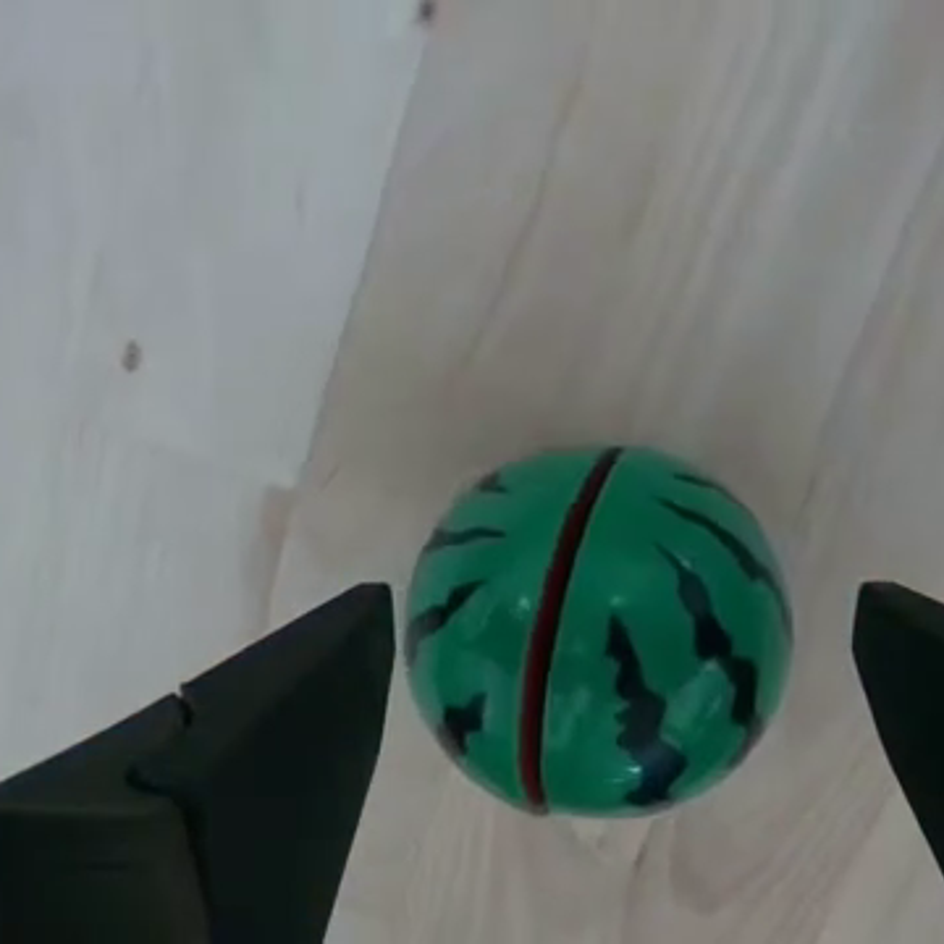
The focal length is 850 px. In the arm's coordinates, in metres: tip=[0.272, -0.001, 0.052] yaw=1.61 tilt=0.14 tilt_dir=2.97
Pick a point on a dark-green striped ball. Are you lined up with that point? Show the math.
Dark-green striped ball: at (596, 630)
Where the gripper would land: (626, 606)
Gap right in the picture ≈ -0.004 m
Gap up in the picture ≈ -0.003 m
Picture right, in the arm's axes = (cos(yaw), sin(yaw)) = (cos(1.61), sin(1.61)) = (-0.039, 0.999)
Picture up, in the arm's axes = (-sin(yaw), cos(yaw)) = (-0.999, -0.039)
Move = gap right × picture right + gap up × picture up = -0.004 × (-0.039, 0.999) + (-0.003) × (-0.999, -0.039) = (0.003, -0.004) m
New position = tip + move = (0.272, -0.001) + (0.003, -0.004) = (0.275, -0.005) m
Distance to move = √(0.003² + (-0.004)²) = 0.005 m
Lined up (within 0.02 m)? 0.005 < 0.02, so yes
